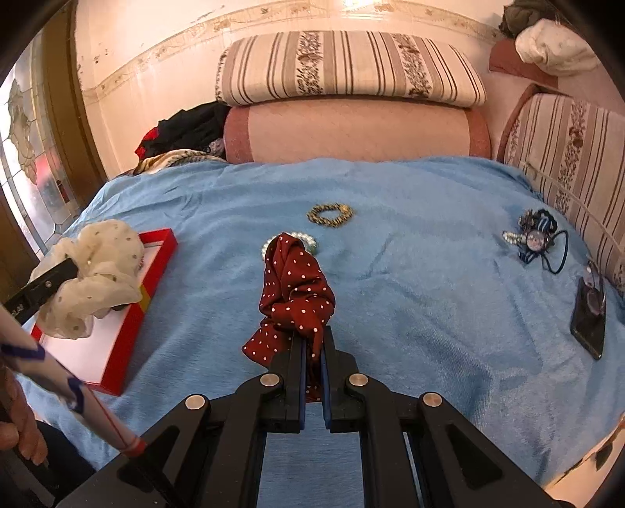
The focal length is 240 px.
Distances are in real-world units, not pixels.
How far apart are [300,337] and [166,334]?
0.201 m

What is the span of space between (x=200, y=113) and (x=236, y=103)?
9.40 inches

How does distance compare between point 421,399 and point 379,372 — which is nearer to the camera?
point 421,399

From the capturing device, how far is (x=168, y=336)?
0.225 m

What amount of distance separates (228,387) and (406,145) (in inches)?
25.49

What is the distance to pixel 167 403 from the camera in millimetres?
169

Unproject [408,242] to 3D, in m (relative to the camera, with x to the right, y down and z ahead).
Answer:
(0.134, -0.038, 0.303)

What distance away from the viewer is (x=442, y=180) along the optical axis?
432 millimetres

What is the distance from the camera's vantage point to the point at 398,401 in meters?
0.067

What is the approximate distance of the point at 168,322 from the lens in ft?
0.785

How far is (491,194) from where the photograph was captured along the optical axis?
0.383m

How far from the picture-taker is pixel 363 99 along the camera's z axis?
494 mm

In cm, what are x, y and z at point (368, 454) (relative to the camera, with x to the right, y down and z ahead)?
(1.5, 4.6, 4.6)

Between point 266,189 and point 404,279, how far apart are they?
30.0 cm

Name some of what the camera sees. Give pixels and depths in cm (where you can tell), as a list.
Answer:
- dark red polka-dot scrunchie (297, 289): 12.3 cm
- dark phone (588, 313)
- blue blanket (410, 293): 24.5 cm
- charm (537, 238)
- red tray (156, 270): 28.3 cm

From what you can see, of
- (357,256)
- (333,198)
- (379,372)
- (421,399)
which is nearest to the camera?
(421,399)

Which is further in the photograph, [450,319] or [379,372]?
[450,319]

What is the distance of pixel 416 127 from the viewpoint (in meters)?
0.507
